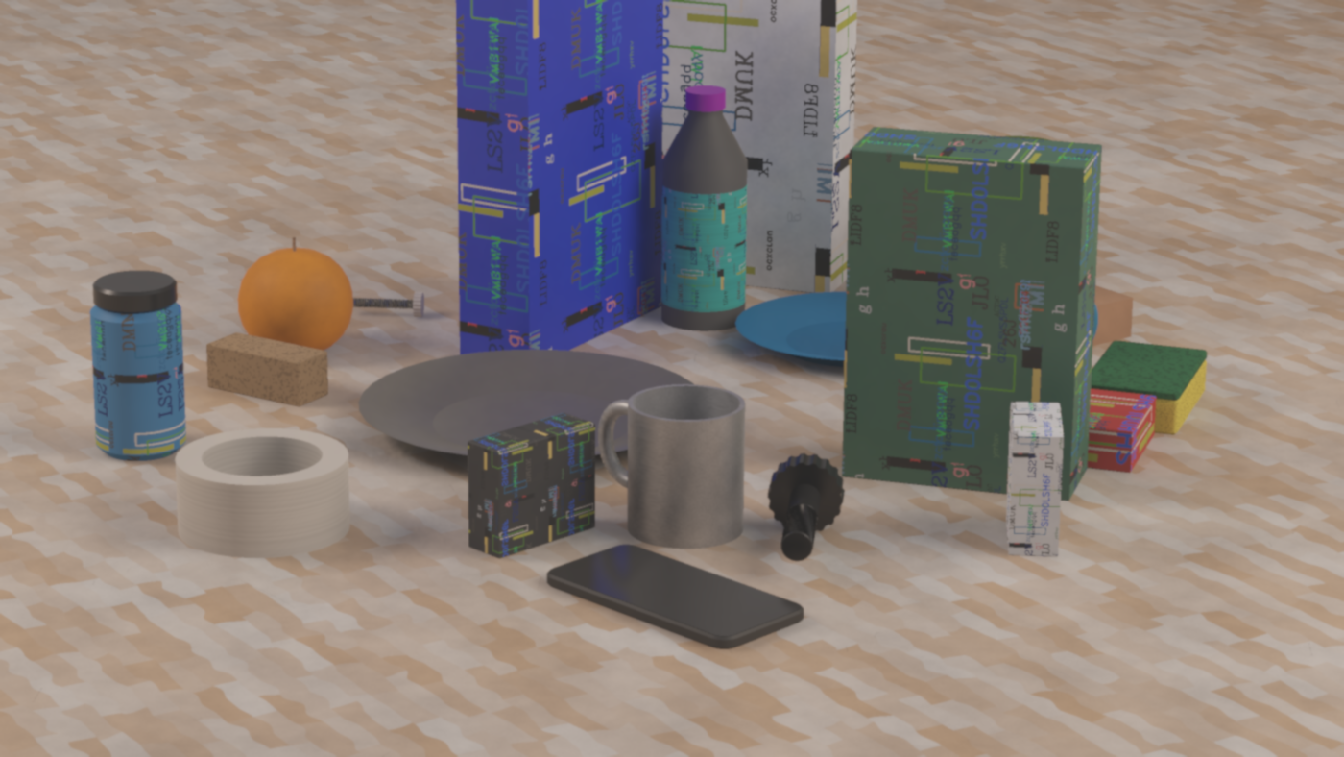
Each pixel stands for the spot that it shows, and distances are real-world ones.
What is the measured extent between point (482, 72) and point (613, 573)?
503 mm

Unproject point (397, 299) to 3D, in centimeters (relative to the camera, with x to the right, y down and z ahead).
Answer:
(-20.7, -6.0, 266.5)

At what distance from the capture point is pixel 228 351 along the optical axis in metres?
2.482

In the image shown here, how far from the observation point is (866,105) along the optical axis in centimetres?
332.6

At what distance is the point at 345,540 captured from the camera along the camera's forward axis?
2.212 metres

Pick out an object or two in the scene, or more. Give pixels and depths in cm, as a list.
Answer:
- box [966, 303]: 227.0 cm

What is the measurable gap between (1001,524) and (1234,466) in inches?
7.92

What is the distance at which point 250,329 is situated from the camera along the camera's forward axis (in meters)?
2.549

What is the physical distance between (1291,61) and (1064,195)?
1.352 m

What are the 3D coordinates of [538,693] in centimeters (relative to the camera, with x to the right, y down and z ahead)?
(-7.5, 17.7, 198.3)

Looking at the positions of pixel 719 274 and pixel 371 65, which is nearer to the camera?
pixel 719 274

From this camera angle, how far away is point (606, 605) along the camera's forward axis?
6.903 ft

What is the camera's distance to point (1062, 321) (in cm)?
225.5

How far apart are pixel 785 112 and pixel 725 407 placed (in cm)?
51.6

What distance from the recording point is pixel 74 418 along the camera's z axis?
7.986 feet

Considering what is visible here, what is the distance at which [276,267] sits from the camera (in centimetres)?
253.7

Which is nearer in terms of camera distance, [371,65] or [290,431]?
[290,431]
